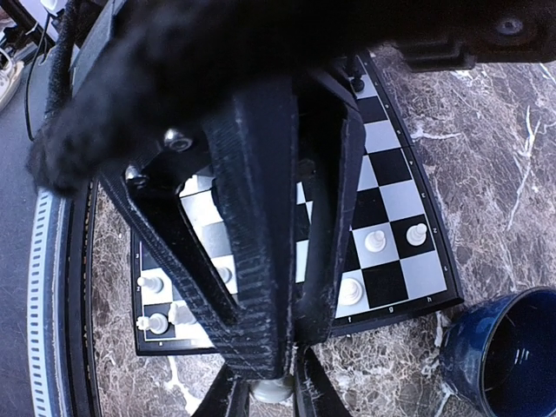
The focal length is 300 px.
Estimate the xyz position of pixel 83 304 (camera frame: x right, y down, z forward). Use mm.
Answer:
(-204, 104, 272)

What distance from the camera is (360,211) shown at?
9.19 inches

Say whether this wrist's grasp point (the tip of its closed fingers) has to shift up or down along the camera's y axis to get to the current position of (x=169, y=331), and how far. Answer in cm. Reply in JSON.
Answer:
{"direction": "down", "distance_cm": 5.2}

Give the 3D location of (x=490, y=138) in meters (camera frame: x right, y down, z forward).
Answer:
(0.230, -0.074, 0.246)

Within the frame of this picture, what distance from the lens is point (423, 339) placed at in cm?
20.2

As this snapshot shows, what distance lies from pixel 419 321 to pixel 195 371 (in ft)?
0.635

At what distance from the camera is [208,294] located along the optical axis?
7.7cm

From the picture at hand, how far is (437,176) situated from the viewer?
0.807ft

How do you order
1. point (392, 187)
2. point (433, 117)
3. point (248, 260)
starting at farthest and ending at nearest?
1. point (433, 117)
2. point (392, 187)
3. point (248, 260)

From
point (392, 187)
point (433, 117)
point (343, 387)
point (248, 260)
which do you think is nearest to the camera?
point (248, 260)

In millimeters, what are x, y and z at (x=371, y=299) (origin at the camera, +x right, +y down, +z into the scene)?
(76, 67, 208)

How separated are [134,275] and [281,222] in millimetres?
238

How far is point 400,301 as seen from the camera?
202mm

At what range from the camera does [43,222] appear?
32.2 cm

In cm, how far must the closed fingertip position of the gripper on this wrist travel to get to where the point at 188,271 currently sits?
4.5

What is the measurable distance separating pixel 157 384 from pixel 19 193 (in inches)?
14.58

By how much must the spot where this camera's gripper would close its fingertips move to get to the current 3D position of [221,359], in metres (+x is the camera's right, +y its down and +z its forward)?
(-0.042, 0.075, 0.136)

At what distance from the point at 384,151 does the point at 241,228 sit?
0.221m

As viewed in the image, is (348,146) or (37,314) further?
(37,314)

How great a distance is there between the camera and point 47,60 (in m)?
0.510

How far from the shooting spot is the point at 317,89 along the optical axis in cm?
8.6

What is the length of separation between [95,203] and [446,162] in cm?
38.4

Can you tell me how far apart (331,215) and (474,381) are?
0.459ft

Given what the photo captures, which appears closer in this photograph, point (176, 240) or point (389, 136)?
point (176, 240)

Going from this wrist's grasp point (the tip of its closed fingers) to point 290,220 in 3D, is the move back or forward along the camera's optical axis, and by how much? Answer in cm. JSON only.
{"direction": "back", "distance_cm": 2.9}

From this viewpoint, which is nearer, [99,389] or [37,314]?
[99,389]

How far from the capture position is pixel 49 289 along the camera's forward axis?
284 millimetres
